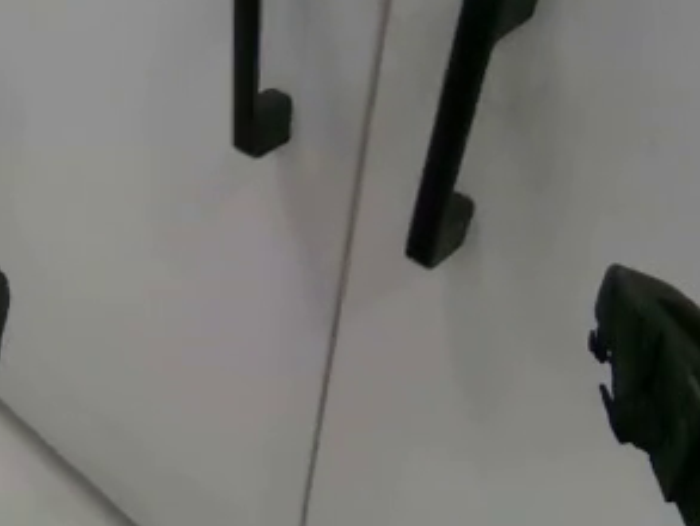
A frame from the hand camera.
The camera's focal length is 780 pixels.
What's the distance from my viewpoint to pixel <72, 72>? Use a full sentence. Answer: From the look of it, pixel <72, 72> is 14 inches from the camera.
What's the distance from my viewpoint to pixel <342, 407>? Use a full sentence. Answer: From the look of it, pixel <342, 407> is 14 inches from the camera.
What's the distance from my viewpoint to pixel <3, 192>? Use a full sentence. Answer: From the look of it, pixel <3, 192> is 20 inches from the camera.
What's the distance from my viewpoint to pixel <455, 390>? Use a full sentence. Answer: From the look of it, pixel <455, 390> is 12 inches from the camera.
